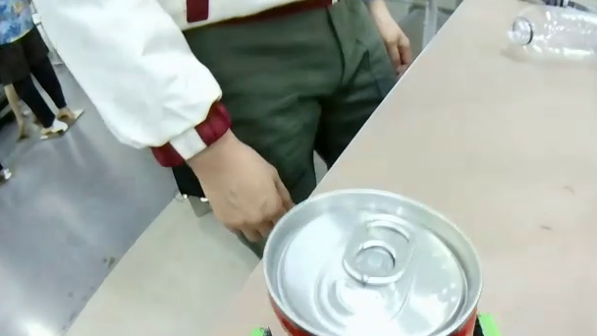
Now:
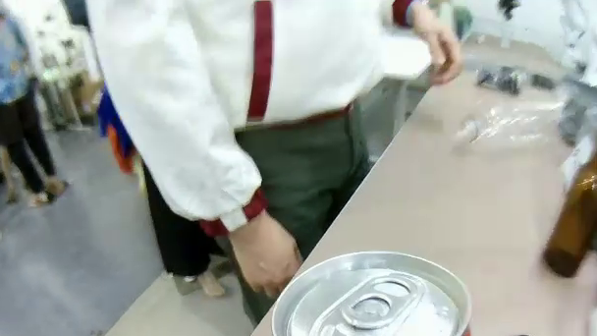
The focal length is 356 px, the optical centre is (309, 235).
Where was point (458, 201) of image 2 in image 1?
[517, 103]
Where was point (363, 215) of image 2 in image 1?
[406, 108]
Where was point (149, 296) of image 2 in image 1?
[163, 219]
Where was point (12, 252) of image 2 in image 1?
[23, 188]
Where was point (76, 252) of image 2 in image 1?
[88, 180]
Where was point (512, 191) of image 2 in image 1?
[574, 100]
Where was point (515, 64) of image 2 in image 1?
out of view
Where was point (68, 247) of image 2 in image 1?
[80, 175]
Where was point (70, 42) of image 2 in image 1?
out of view
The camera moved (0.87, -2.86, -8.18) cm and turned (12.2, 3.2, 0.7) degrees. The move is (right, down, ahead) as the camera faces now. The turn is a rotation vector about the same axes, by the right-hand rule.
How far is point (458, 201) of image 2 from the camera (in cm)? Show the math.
Match in image 1: (517, 103)
Lens distortion: too large to triangulate
Depth by eye: about 43.4 cm
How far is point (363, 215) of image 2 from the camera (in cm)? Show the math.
Match in image 1: (406, 108)
Lens distortion: too large to triangulate
Depth by eye: about 42.8 cm
